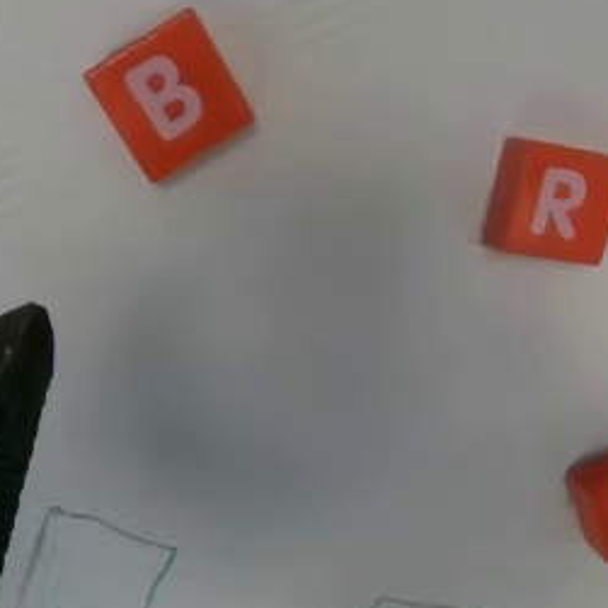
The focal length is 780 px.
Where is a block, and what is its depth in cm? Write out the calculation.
Pixel: (165, 88)
Edge pixels: (137, 41), (205, 150)
Size in pixels = √((205 - 137)² + (150 - 41)²) = 128 px
Actual size ≈ 2.8 cm
Distance = focal length · actual size / size in pixels = 780 · 2.8 / 128 = 17.1 cm
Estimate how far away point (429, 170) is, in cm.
21.3
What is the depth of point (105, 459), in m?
0.227
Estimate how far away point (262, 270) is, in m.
0.215
